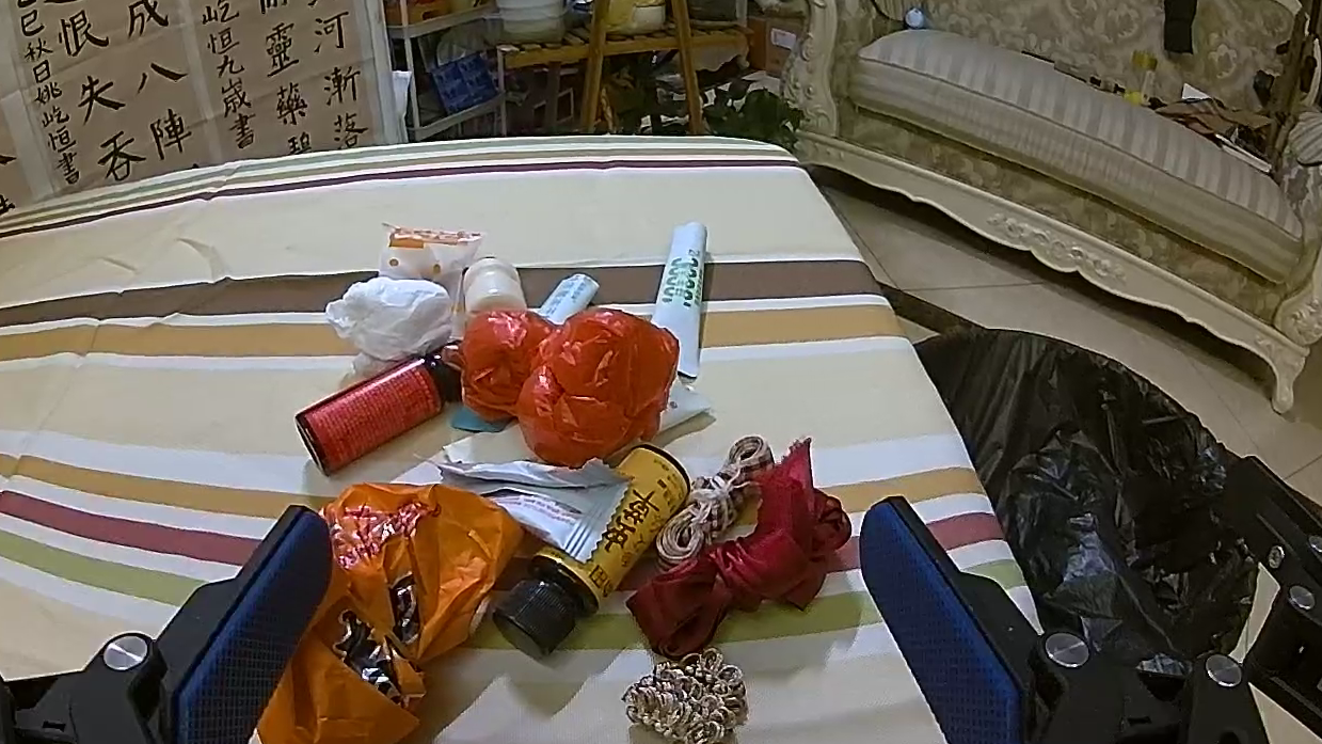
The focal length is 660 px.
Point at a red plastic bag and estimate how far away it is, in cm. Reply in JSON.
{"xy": [593, 396], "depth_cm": 18.7}
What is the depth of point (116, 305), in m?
0.307
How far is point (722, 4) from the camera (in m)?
1.280
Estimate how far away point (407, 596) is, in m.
0.151
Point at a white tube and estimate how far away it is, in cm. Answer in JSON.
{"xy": [682, 281], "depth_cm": 28.4}
